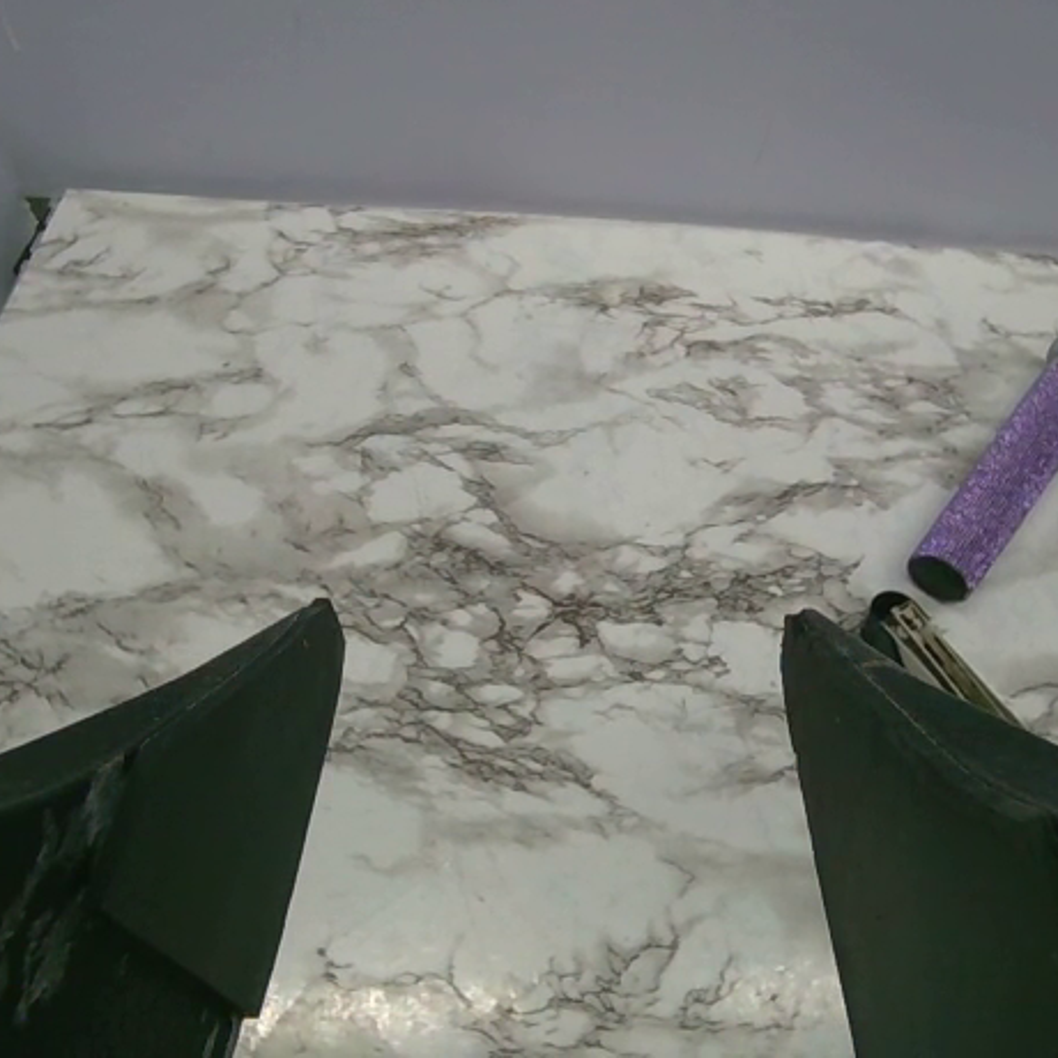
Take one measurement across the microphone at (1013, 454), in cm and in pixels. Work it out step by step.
Physical size ≈ 3.8 cm
Edge pixels: (994, 440), (1049, 481)
Size in the image = √((1049 − 994)² + (481 − 440)²) = 69 px
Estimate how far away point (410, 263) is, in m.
0.61
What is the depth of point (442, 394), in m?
0.54
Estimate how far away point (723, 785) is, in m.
0.42
